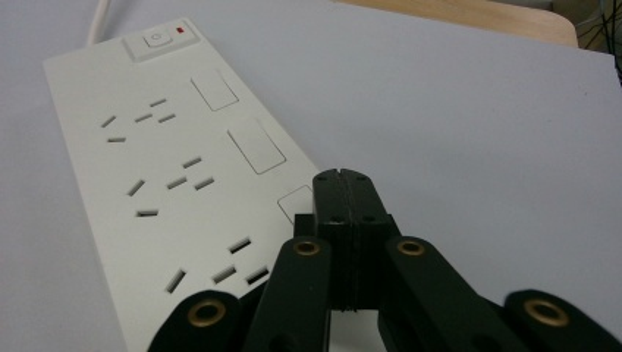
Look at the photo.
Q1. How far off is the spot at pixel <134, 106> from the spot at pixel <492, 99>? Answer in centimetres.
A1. 20

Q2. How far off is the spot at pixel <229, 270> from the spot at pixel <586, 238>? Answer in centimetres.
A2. 15

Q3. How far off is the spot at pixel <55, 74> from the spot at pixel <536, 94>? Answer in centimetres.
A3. 28

